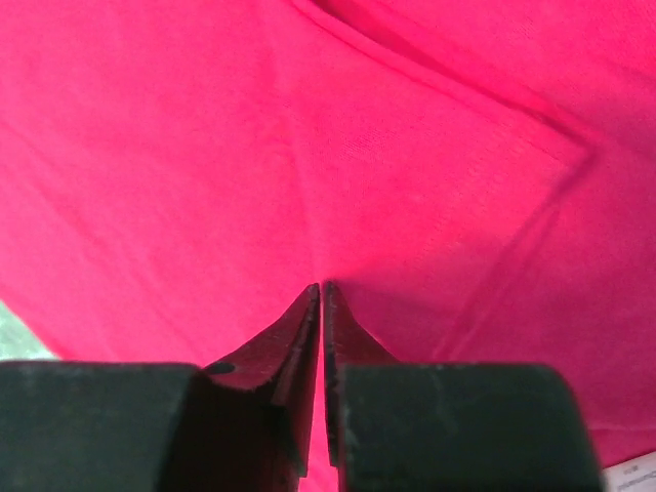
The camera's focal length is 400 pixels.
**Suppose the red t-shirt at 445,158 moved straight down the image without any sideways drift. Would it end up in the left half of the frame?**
no

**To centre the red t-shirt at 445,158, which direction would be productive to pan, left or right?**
right

